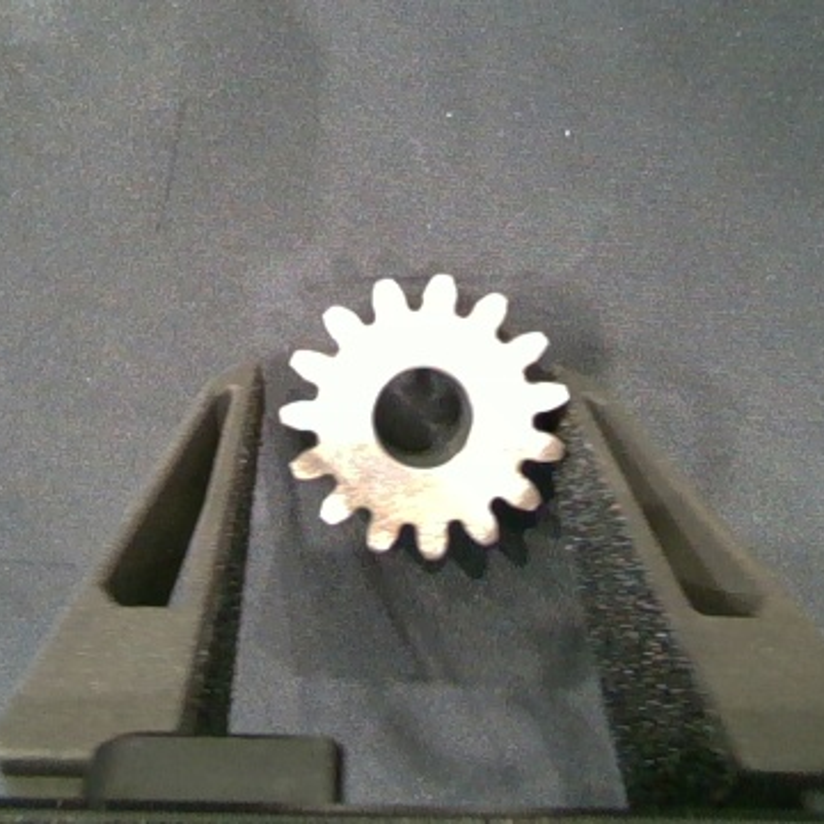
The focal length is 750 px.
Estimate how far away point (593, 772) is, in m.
0.14
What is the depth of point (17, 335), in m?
0.14
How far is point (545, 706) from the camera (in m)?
0.14
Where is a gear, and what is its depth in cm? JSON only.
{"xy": [426, 488], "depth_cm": 11.3}
